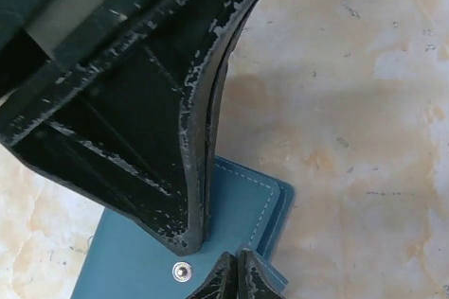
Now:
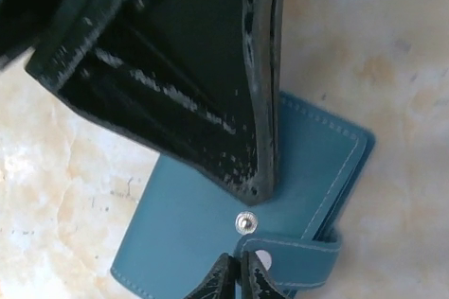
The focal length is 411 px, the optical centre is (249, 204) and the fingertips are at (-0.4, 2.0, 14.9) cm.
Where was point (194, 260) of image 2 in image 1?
out of view
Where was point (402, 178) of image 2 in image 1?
[336, 255]
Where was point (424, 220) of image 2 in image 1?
[354, 294]
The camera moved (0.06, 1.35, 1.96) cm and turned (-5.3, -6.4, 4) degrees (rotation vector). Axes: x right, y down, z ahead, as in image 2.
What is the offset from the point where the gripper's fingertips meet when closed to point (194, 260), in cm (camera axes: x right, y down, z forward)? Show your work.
Match in image 1: out of view, so can't triangulate
Depth ≈ 17.0 cm
Right of the camera = (x - centre x) · depth / focal length = (194 - 249) · 17.0 / 411 = -2.3 cm
Down from the camera = (y - centre y) · depth / focal length = (260 - 204) · 17.0 / 411 = 2.3 cm
From the fingertips = (right, down, depth) - fingertips = (-2.3, 2.3, 17.0) - (-0.4, 2.0, 14.9) = (-1.9, 0.3, 2.1) cm
If I closed now, would that point be between the fingertips? no
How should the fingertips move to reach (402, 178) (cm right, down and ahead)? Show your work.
Match in image 1: (336, 255)
Lens distortion: small
Without the rotation = (336, 255) rotated by (5.3, 6.4, -4) degrees = (387, 210)
Shift in y = 210 - 178 = 32 px
Pixels from centre = 210 - 204 = 6 px
Depth = (focal length · move down - pixels from centre · move ahead) / shift = (411 · 1.35 - 6 · 1.96) / 32 = (554.85 - 11.76) / 32 = 543.09 / 32 = 17.0 cm
Right of the camera = (x - centre x) · depth / focal length = (402 - 249) · 17.0 / 411 = 6.3 cm
Down from the camera = (y - centre y) · depth / focal length = (178 - 204) · 17.0 / 411 = -1.1 cm
From the fingertips = (right, down, depth) - fingertips = (6.3, -1.1, 17.0) - (-0.4, 2.0, 14.9) = (6.7, -3.1, 2.1) cm
If I closed now, would that point be between the fingertips? no
